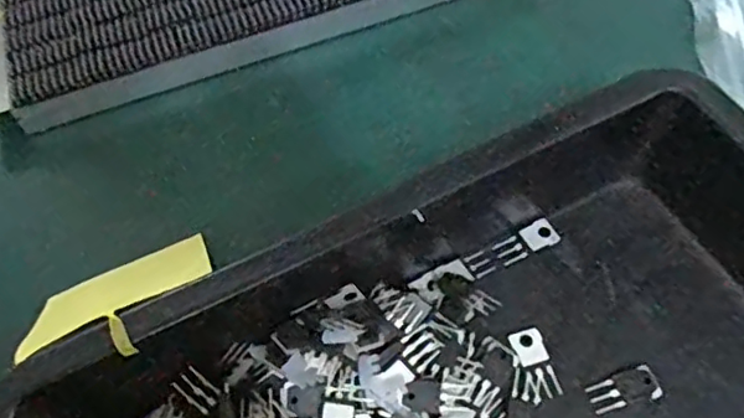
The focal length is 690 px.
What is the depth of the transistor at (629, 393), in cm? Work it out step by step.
Edges: (586, 398), (658, 379)
Actual span ≈ 3.5 cm
Span in the image = √((658 - 586)² + (398 - 379)²) = 74 px
Distance from the camera = focal length · actual span / span in the image = 690 · 3.5 / 74 = 32.6 cm
